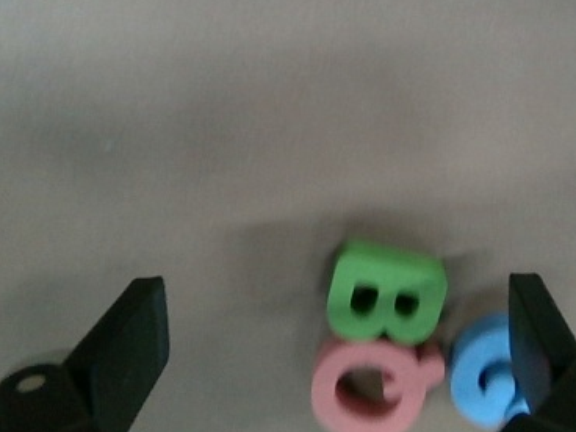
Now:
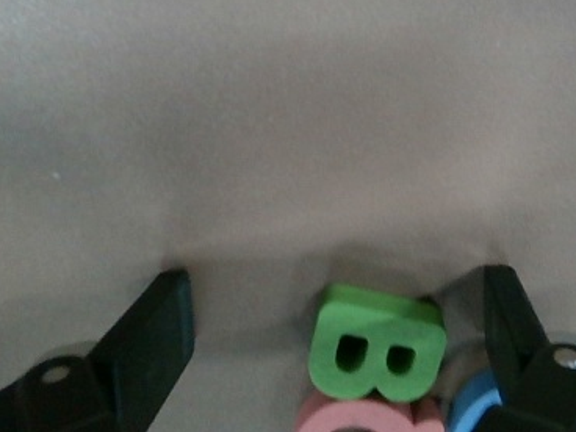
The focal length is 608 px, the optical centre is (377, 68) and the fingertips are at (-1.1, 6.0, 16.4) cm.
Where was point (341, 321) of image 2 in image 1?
[355, 272]
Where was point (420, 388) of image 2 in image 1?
[424, 330]
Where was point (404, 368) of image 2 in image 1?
[410, 313]
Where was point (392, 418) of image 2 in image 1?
[400, 360]
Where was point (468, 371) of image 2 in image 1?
[468, 318]
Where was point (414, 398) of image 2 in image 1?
[418, 340]
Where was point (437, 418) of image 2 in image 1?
[438, 358]
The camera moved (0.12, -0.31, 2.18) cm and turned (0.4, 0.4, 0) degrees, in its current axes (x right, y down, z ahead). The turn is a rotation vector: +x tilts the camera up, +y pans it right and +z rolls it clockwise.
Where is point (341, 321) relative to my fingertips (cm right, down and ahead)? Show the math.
Match in image 1: (355, 272)
Lens distortion: small
Corrected for the turn = (355, 272) rotated by (-0.4, -0.4, 0) degrees = (351, 277)
Shift in y = 277 - 321 = -44 px
Pixels from centre = 277 - 68 = 209 px
Depth = (focal length × move down - pixels from centre × move ahead) / shift = (608 × (-0.31) - 209 × 2.18) / (-44) = (-188.48 - 455.62) / (-44) = -644.1 / (-44) = 14.6 cm
Right of the camera = (x - centre x) × depth / focal length = (341 - 377) × 14.6 / 608 = -0.9 cm
Down from the camera = (y - centre y) × depth / focal length = (321 - 68) × 14.6 / 608 = 6.1 cm
From the fingertips = (right, down, depth) - fingertips = (-0.9, 6.1, 14.6) - (-1.1, 6.0, 16.4) = (0.2, 0.1, -1.8) cm
Is that point where the fingertips would close? yes
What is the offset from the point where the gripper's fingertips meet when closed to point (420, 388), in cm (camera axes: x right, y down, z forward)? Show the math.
Match in image 1: (424, 330)
Lens distortion: small
Corrected for the turn = (424, 330) rotated by (-0.4, -0.4, 0) degrees = (420, 335)
Shift in y = 335 - 388 = -53 px
Pixels from centre = 335 - 68 = 267 px
Depth = (focal length × move down - pixels from centre × move ahead) / shift = (608 × (-0.31) - 267 × 2.18) / (-53) = (-188.48 - 582.06) / (-53) = -770.54 / (-53) = 14.5 cm
Right of the camera = (x - centre x) × depth / focal length = (420 - 377) × 14.5 / 608 = 1.0 cm
Down from the camera = (y - centre y) × depth / focal length = (388 - 68) × 14.5 / 608 = 7.6 cm
From the fingertips = (right, down, depth) - fingertips = (1.0, 7.6, 14.5) - (-1.1, 6.0, 16.4) = (2.1, 1.6, -1.9) cm
Is that point where the fingertips would close? maybe
